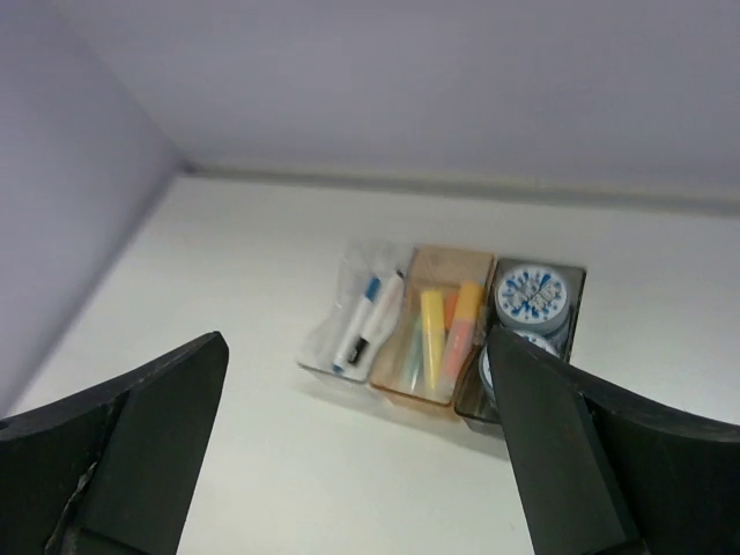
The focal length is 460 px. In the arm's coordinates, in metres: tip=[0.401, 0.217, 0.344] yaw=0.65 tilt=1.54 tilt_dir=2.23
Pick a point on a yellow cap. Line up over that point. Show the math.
Yellow cap: pixel (471, 291)
Where the gripper would land: (483, 517)
Error right in the picture ≈ 0.023 m, after correcting for the viewing angle (in raw pixels, the point is left of the landing spot)
Error up in the picture ≈ 0.194 m
Picture right, in the arm's axes = (cos(yaw), sin(yaw)) = (cos(0.65), sin(0.65)) = (0.796, 0.605)
Picture up, in the arm's axes = (-sin(yaw), cos(yaw)) = (-0.605, 0.796)
Move = error right × picture right + error up × picture up = 0.023 × (0.796, 0.605) + 0.194 × (-0.605, 0.796) = (-0.099, 0.168) m
Target = tip + move = (0.401, 0.217) + (-0.099, 0.168) = (0.302, 0.385) m
Length of the move = √((-0.099)² + 0.168²) = 0.195 m
Lined up before moving (within 0.02 m)? 0.195 ≥ 0.02, so no
